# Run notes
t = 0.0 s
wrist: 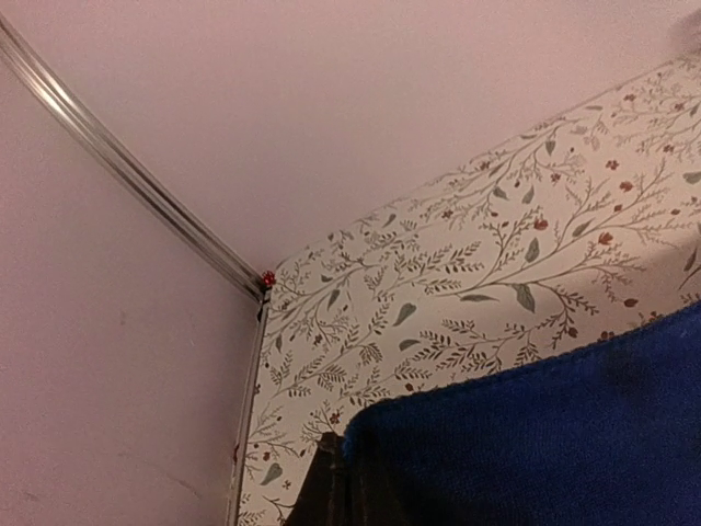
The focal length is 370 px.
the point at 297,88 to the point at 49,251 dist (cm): 36.6
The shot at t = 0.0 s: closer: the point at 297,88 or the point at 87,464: point at 87,464
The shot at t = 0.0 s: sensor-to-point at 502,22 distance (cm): 36.7
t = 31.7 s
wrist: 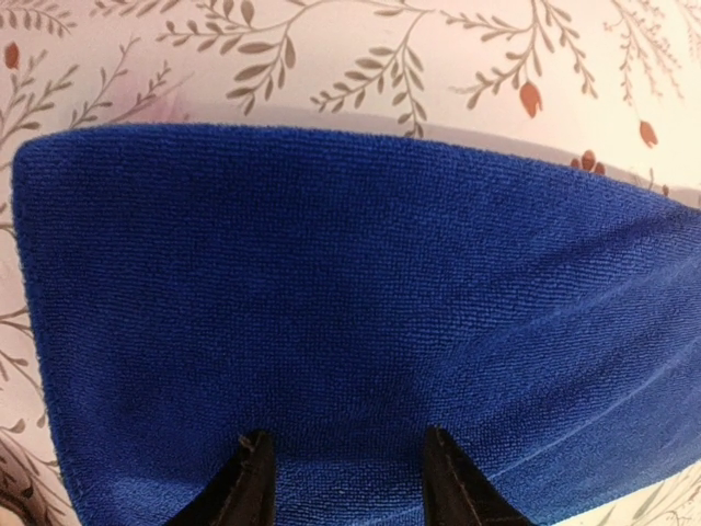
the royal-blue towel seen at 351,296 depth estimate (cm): 8.8
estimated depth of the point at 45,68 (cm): 7.2
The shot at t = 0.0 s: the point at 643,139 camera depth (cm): 32.5
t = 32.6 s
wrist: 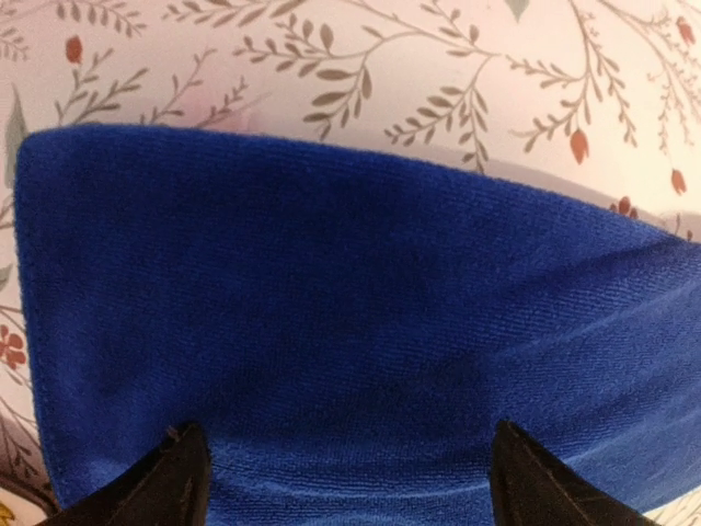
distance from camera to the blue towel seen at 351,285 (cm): 8.9
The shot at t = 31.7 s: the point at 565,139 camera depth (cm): 9.5
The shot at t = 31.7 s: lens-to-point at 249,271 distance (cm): 8.4
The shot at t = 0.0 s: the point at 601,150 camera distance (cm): 35.8
